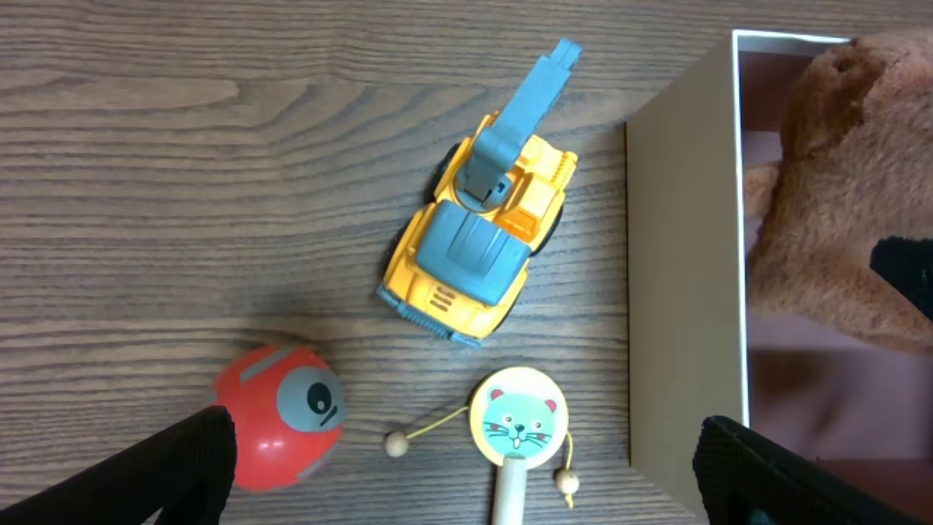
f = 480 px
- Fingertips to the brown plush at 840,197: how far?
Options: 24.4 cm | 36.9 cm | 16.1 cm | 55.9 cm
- 16.1 cm
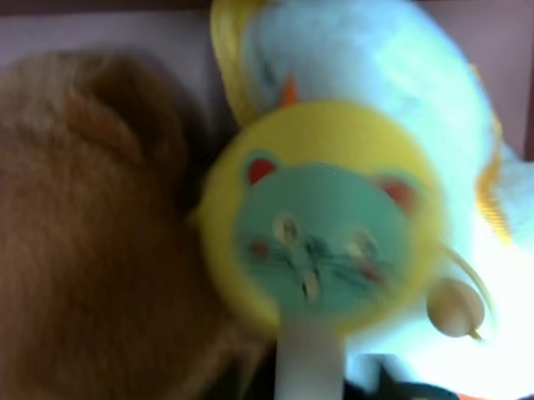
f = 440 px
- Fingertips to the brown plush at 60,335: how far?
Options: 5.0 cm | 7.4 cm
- 5.0 cm
